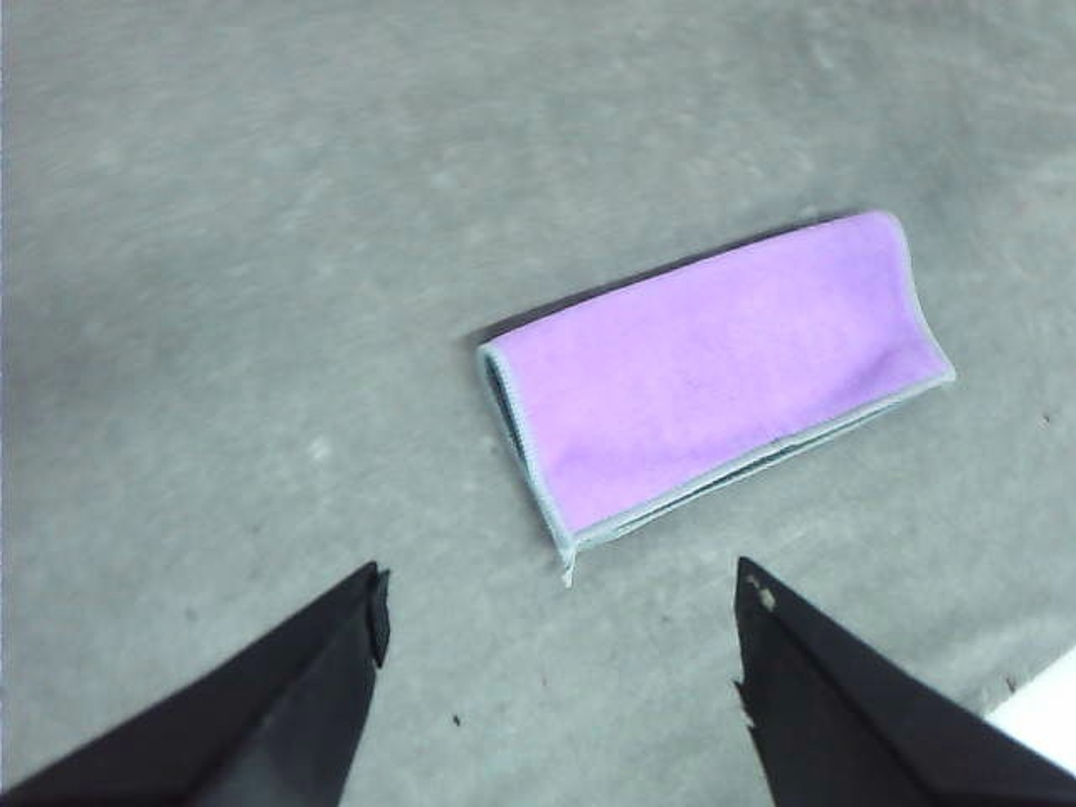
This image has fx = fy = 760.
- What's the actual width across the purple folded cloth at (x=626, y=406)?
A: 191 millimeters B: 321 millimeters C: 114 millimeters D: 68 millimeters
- C: 114 millimeters
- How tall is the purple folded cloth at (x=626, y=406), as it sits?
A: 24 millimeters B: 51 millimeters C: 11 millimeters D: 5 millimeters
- A: 24 millimeters
